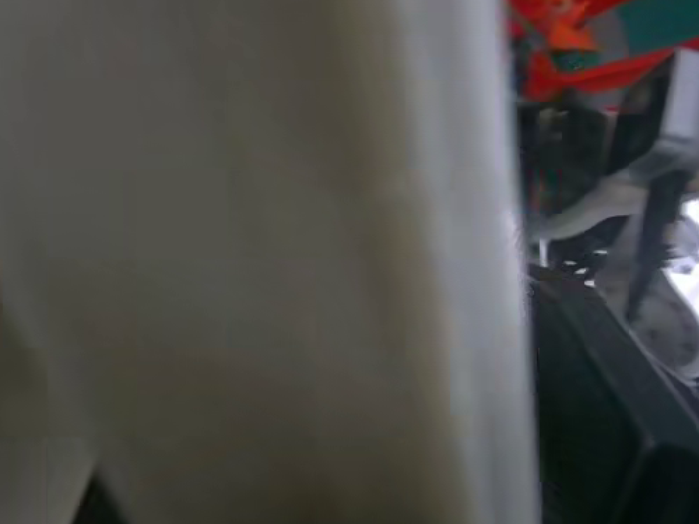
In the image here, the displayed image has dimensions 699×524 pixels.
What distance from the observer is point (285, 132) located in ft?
0.202

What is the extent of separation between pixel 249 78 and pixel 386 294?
0.095 feet

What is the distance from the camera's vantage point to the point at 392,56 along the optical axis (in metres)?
0.067

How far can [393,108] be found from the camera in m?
0.065

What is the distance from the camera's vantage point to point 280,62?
0.201ft

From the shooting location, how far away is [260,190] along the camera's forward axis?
0.212ft

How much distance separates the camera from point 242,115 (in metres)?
0.063

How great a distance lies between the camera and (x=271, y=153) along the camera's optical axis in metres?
0.063

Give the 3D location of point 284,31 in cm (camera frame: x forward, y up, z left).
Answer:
(6.1, 2.6, 0.7)

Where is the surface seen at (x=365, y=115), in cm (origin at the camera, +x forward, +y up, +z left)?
(6.3, 1.7, -0.2)

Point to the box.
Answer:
(218, 210)

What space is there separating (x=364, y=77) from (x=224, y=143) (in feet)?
0.062

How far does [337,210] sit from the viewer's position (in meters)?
0.062

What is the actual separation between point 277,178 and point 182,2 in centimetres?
2.4
